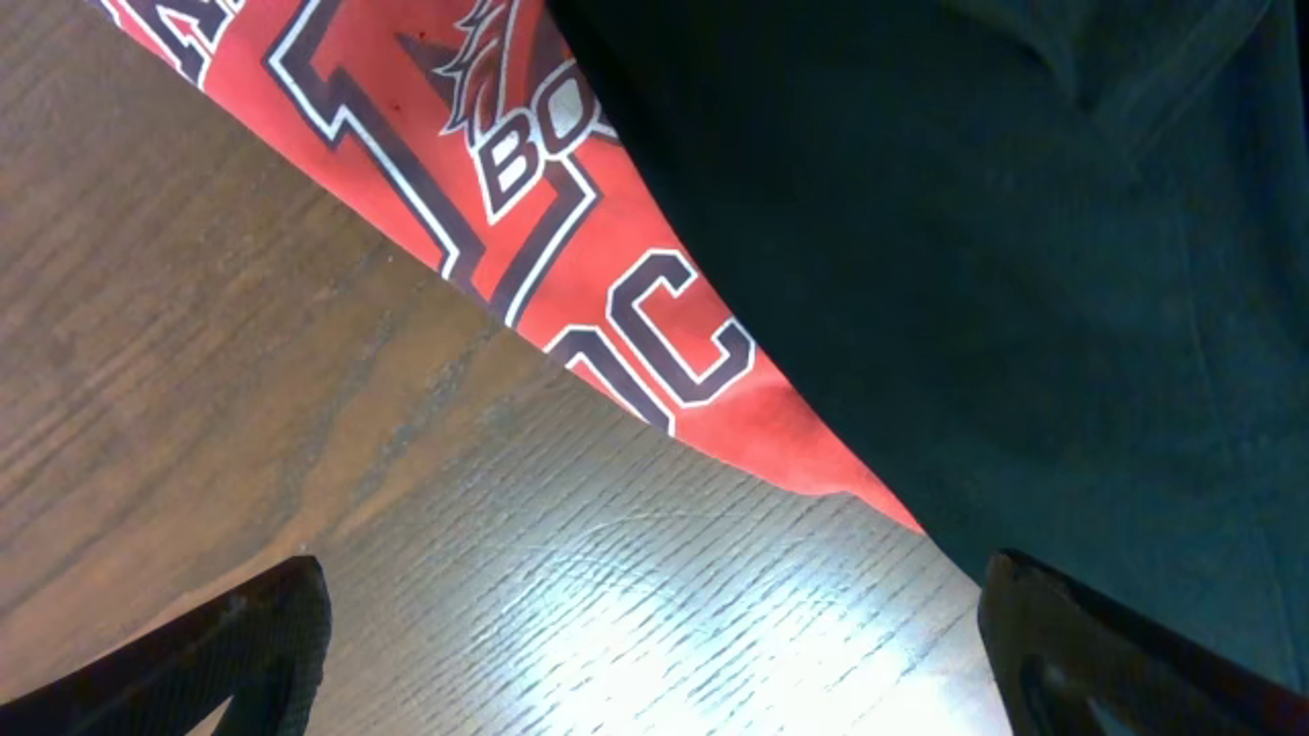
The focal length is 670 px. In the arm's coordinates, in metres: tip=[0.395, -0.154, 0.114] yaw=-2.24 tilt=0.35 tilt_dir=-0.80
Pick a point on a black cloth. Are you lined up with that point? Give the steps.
Black cloth: at (978, 185)
Going straight down, the gripper lands at: (633, 441)
Offset right in the image ~ 0.103 m
Offset up in the image ~ 0.080 m
Image right, in the arm's axes = (cos(yaw), sin(yaw)) = (cos(-2.24), sin(-2.24)) = (-0.620, -0.784)
Image up, in the arm's axes = (-sin(yaw), cos(yaw)) = (0.784, -0.620)
Move = offset right * image right + offset up * image up = 0.103 * (-0.620, -0.784) + 0.080 * (0.784, -0.620) = (-0.001, -0.130) m
Target = tip + move = (0.395, -0.154) + (-0.001, -0.130) = (0.394, -0.284) m
Length of the move = sqrt((-0.001)**2 + (-0.130)**2) = 0.130 m
Lined up (within 0.02 m)? 0.130 >= 0.02, so no
